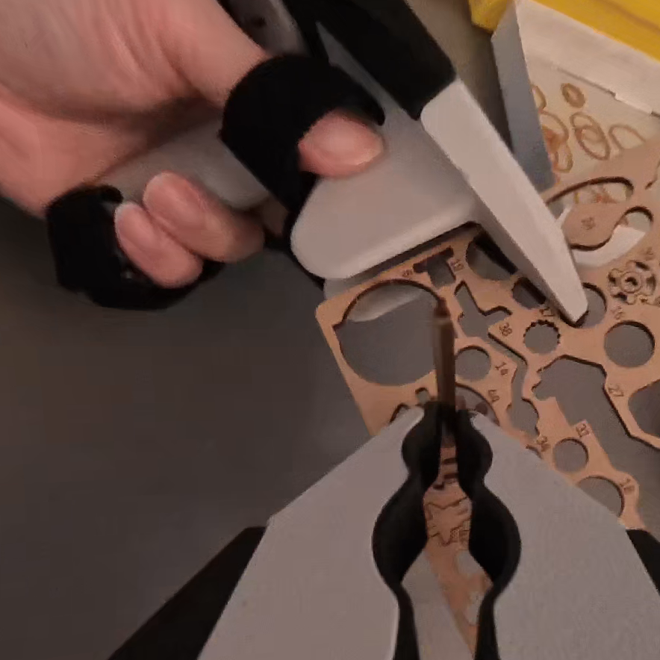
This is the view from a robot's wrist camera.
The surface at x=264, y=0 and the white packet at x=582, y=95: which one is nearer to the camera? Of the surface at x=264, y=0 and the white packet at x=582, y=95, the lower depth value goes to the surface at x=264, y=0.
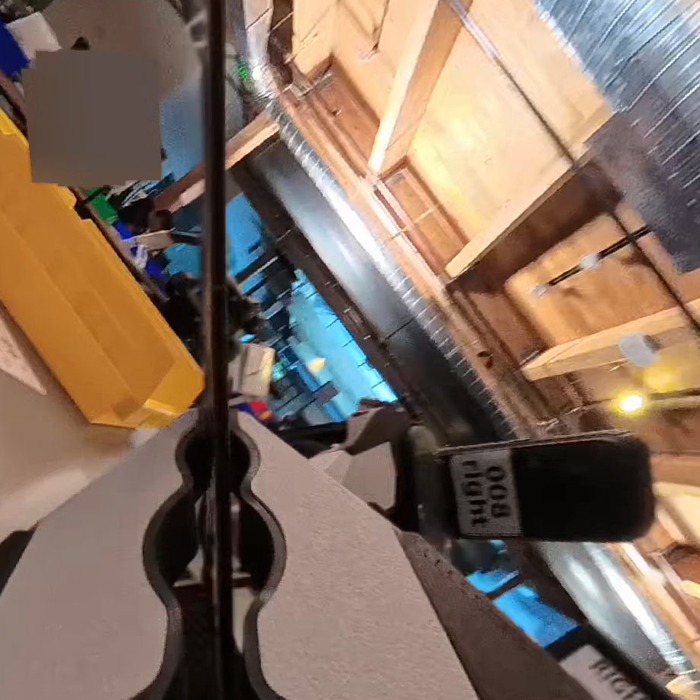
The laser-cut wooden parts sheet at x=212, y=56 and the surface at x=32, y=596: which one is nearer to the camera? Of the laser-cut wooden parts sheet at x=212, y=56 and the surface at x=32, y=596, the lower depth value goes to the surface at x=32, y=596.
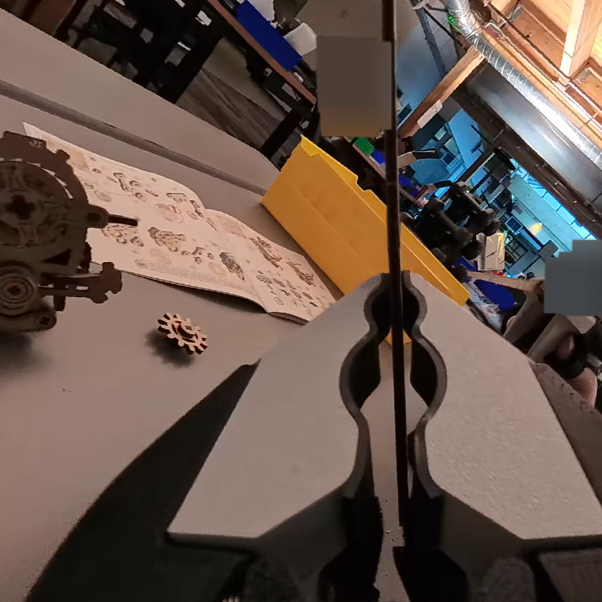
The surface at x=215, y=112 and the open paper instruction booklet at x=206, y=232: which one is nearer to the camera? Of the surface at x=215, y=112 and the open paper instruction booklet at x=206, y=232, the lower depth value goes to the open paper instruction booklet at x=206, y=232.
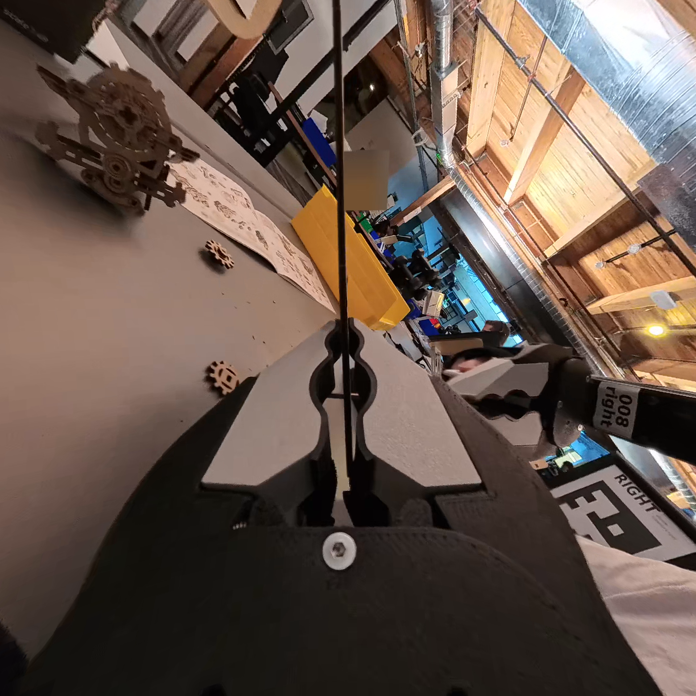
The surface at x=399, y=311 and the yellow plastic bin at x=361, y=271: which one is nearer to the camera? Of the surface at x=399, y=311 and the yellow plastic bin at x=361, y=271, the lower depth value goes to the yellow plastic bin at x=361, y=271.
